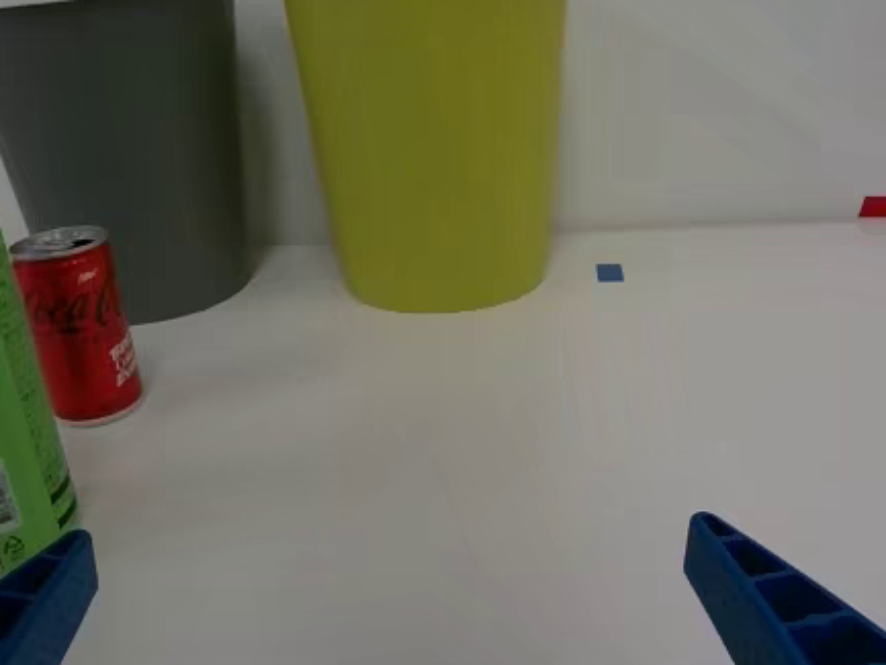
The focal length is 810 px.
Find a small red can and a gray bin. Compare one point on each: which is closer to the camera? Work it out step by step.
Small red can: pixel (82, 340), depth ≈ 43.8 cm
Gray bin: pixel (144, 121), depth ≈ 53.8 cm
Depths: 43.8 < 53.8
Answer: small red can
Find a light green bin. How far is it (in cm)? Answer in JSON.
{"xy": [434, 127], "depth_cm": 51.1}
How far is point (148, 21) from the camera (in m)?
0.512
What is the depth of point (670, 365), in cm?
47.1
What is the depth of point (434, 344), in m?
0.525
